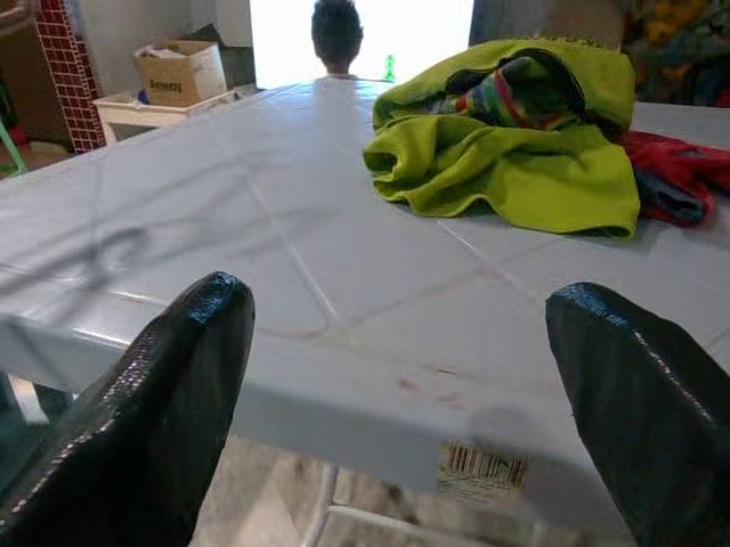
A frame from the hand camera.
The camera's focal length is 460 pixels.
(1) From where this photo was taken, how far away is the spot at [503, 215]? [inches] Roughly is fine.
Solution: It's 13 in away.
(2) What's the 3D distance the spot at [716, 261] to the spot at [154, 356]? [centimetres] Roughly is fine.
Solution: About 34 cm apart.
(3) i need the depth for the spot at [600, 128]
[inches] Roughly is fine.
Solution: I'd say 16 in.
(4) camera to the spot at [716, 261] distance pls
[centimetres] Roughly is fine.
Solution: Close to 29 cm.
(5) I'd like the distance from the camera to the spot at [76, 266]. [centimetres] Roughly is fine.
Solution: The depth is 27 cm.
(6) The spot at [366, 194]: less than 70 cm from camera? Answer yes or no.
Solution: Yes
